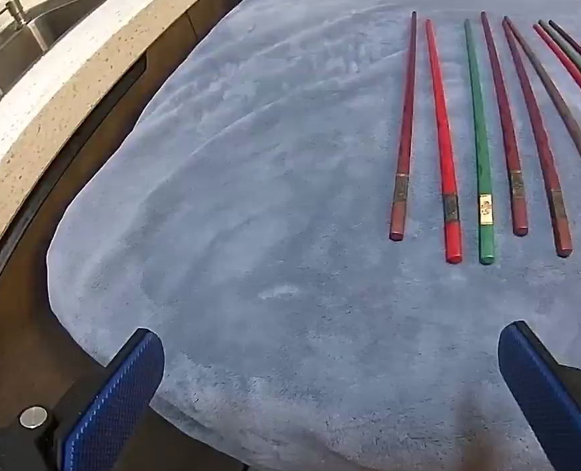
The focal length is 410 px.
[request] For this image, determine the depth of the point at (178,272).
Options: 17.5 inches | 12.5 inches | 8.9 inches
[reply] 8.9 inches
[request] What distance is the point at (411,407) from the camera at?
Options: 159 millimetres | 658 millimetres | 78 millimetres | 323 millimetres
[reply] 159 millimetres
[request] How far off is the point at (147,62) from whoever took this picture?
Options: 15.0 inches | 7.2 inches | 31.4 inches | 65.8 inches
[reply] 15.0 inches
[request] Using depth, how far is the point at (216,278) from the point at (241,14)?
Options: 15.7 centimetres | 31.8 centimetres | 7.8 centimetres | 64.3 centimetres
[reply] 31.8 centimetres
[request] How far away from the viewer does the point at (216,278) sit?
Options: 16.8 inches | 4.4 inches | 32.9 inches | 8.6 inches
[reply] 8.6 inches
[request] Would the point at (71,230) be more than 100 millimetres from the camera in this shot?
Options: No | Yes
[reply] Yes
